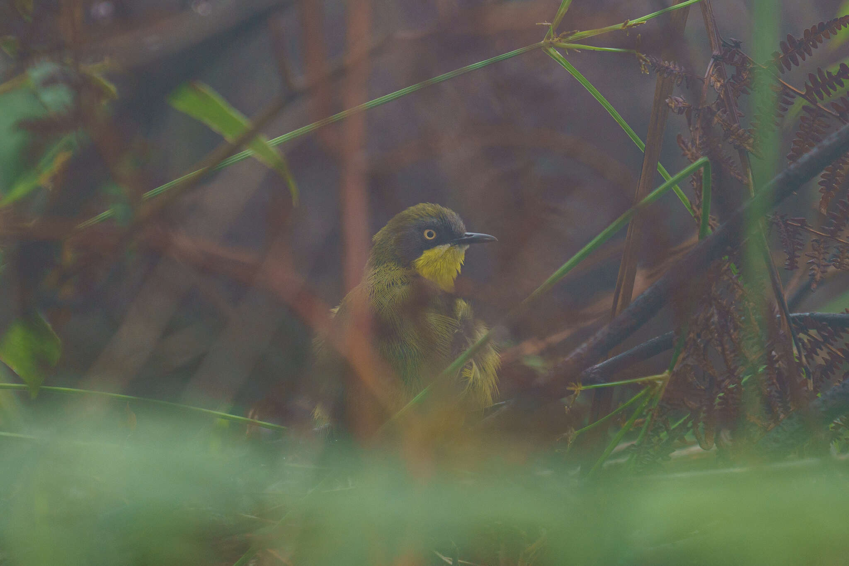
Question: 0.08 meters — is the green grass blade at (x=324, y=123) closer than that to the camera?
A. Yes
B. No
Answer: B. No

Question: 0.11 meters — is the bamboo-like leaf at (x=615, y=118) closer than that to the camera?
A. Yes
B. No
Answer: B. No

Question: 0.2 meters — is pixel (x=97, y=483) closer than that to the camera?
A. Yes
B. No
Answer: A. Yes

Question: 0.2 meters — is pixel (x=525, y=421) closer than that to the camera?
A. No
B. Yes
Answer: B. Yes

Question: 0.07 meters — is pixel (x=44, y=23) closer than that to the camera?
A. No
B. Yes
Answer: A. No

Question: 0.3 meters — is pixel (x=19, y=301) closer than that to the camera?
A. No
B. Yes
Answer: B. Yes

